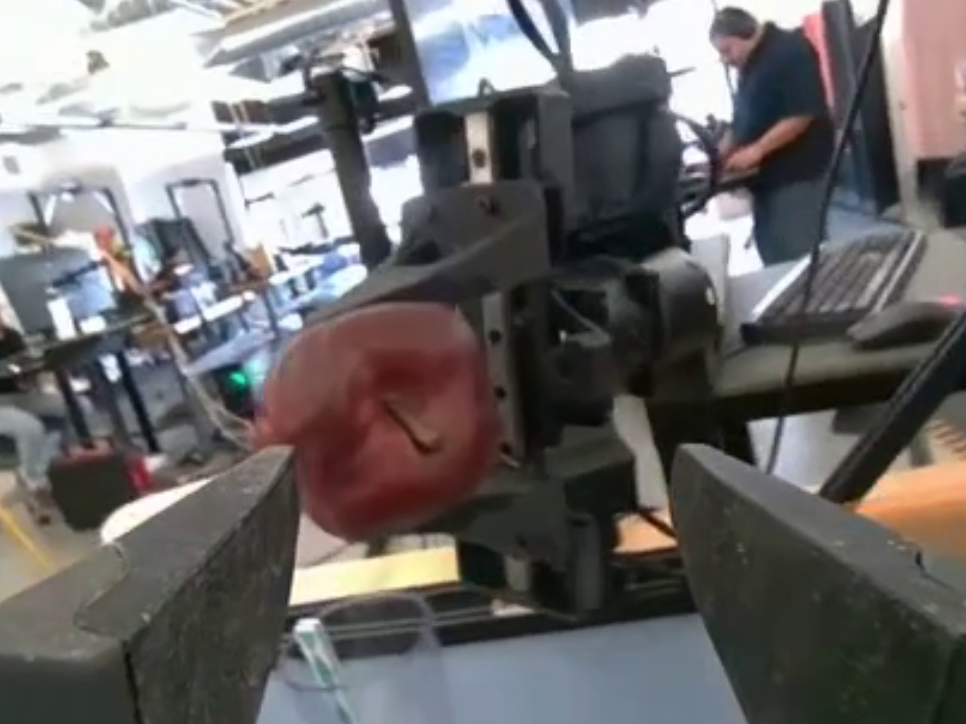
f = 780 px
Compared with the jaws, the cup at (394,698) is off to the left.
For the fingertips to be even with the cup at (394,698), the arm must advance 0.213 m.
The up/down offset of the cup at (394,698) from the tool axis, in the end effector's frame, is 0.241 m down.
